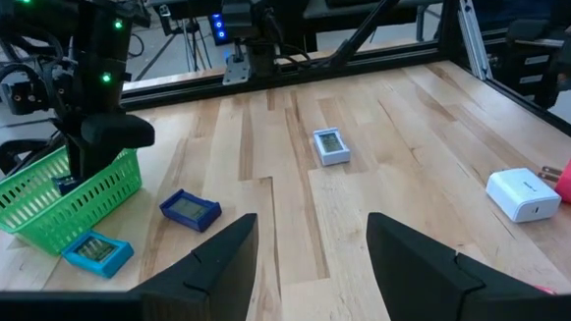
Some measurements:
Range to the point at x=327, y=119?
approximately 49.6 cm
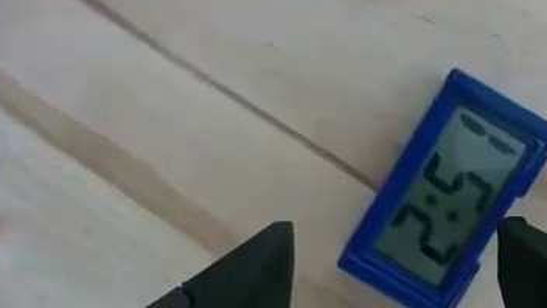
Range to the point at x=185, y=150?
approximately 16.4 cm
